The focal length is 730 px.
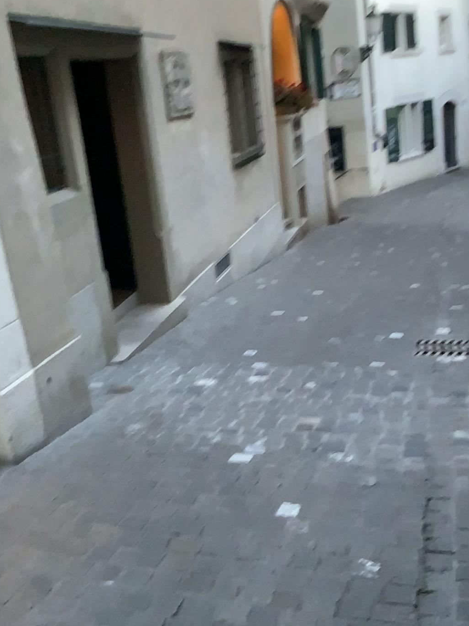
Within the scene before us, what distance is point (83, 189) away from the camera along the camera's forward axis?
4.89 metres

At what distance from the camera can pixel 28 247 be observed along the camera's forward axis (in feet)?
11.3

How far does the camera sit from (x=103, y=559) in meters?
2.49

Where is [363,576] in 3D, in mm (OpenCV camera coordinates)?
(407, 827, 2345)

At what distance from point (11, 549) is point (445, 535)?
4.94 feet

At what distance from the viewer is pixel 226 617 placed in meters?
2.17

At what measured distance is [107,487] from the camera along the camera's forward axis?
3.03 meters

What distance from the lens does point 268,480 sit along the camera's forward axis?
10.0 ft

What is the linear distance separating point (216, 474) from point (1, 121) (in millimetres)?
1850

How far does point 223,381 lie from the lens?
4510 millimetres

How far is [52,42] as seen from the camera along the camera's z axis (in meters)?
4.59

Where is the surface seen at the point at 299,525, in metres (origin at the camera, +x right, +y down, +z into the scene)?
(0.23, 0.76, 2.67)

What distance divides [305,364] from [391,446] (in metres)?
1.51

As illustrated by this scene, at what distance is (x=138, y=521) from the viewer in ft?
8.98

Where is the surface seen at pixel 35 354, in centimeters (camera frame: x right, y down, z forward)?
(-95, 20, 348)
